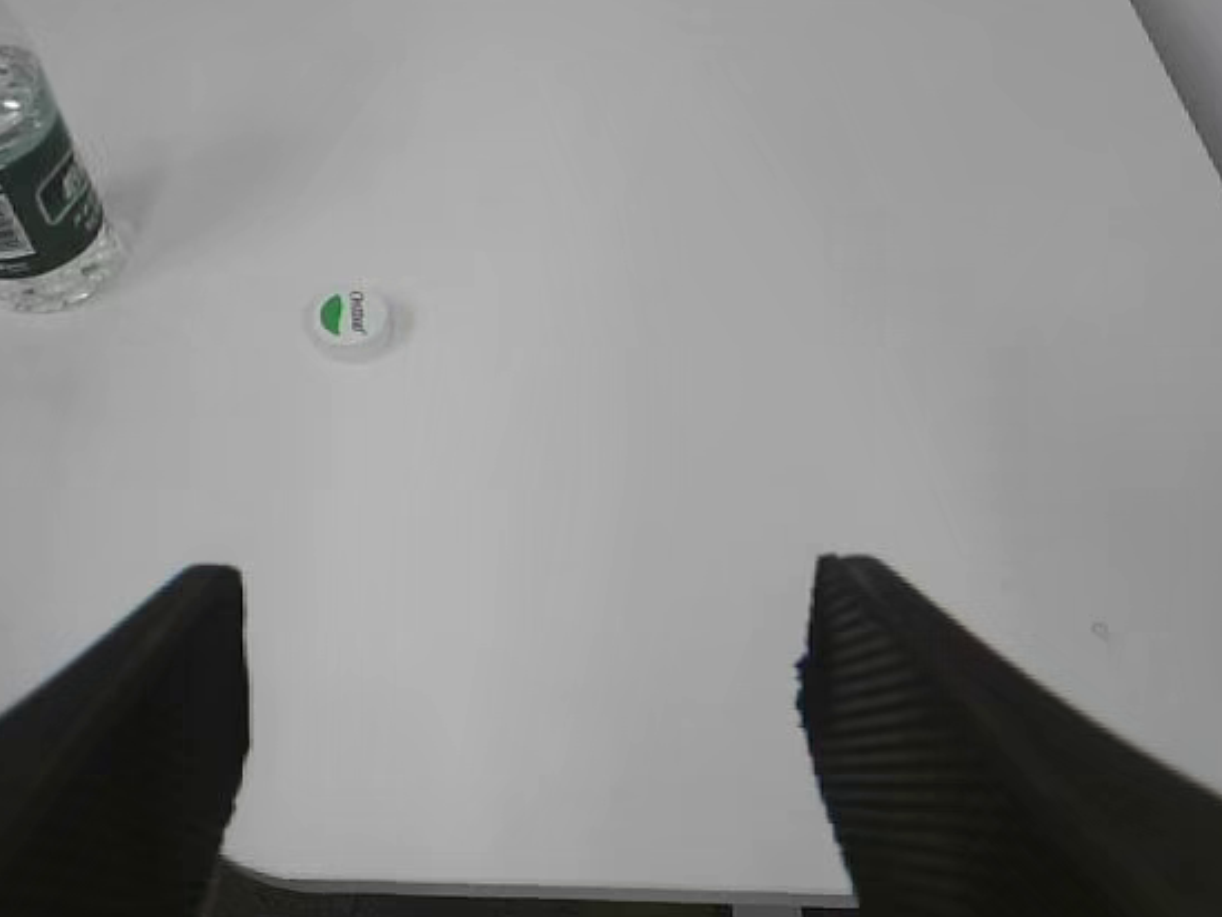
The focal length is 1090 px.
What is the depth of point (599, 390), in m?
0.425
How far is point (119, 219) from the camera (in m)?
0.475
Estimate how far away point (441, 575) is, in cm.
37.7
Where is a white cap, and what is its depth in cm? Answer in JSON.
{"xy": [348, 321], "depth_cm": 43.0}
